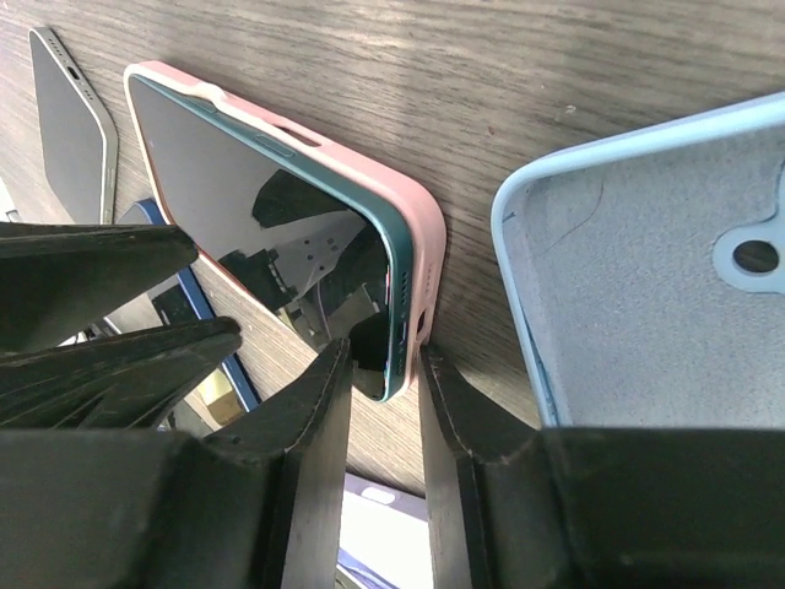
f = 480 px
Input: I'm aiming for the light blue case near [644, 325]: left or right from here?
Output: right
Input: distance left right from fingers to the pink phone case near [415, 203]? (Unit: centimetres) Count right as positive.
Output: 0.8
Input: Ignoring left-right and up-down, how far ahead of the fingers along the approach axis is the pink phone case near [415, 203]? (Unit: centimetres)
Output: 0.9
